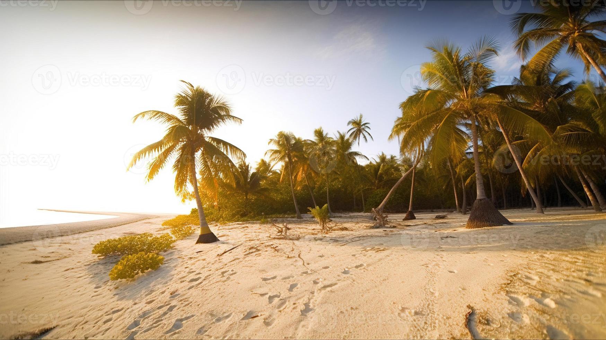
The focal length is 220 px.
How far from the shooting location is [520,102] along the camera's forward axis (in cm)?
1205

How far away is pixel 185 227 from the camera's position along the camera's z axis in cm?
1316

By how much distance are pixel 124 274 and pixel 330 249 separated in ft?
15.2

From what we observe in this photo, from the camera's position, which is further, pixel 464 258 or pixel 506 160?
pixel 506 160

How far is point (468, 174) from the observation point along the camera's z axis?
2322 cm

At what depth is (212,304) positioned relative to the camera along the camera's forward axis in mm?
3258

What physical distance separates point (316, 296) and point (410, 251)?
2.92 m

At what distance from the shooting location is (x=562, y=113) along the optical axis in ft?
39.0

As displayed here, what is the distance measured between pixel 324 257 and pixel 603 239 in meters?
5.75

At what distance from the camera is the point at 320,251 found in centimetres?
542

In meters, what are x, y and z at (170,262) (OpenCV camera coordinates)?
(-3.54, 2.47, 5.82)

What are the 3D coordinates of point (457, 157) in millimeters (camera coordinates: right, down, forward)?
(6984, -573, 9859)

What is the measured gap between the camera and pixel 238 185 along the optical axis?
19.9m

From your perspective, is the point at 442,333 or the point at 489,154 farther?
the point at 489,154

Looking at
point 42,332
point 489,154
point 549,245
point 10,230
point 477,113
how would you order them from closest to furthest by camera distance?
point 42,332 → point 549,245 → point 477,113 → point 10,230 → point 489,154

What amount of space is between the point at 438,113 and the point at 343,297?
26.5 feet

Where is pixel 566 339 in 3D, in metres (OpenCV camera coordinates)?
(2.39, 1.54, 1.97)

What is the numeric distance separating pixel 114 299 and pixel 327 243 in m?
4.87

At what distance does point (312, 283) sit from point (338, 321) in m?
1.05

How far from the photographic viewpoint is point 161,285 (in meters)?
4.26

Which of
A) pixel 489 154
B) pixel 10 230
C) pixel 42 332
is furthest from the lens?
pixel 489 154

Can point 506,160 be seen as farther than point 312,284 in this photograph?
Yes

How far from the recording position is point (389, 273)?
3.69m
